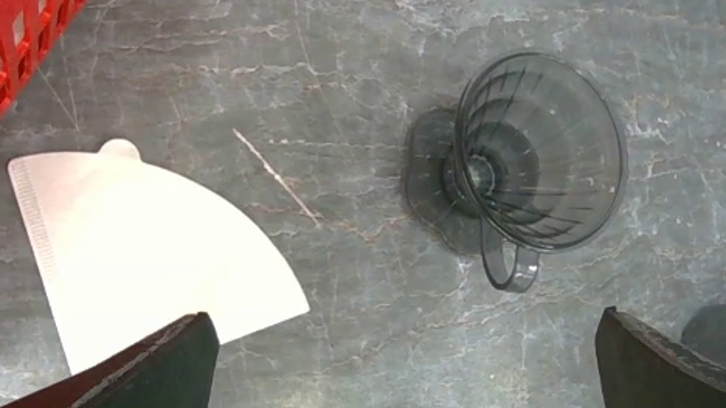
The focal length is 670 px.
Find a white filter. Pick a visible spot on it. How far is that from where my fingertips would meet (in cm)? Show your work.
Where the fingertips would meet: at (406, 329), depth ≈ 14.9 cm
White filter: at (154, 255), depth ≈ 33.2 cm
Ahead = object depth − fingertip depth = 33.2 − 14.9 = 18.3 cm
Right of the fingertips ≈ -12.7 cm
Down from the fingertips ≈ -1.3 cm
Total distance = √(ahead² + right² + down²) = √(18.3² + (-12.7)² + (-1.3)²) = 22.3 cm
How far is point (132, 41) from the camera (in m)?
0.338
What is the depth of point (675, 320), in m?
0.477
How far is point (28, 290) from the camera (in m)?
0.308
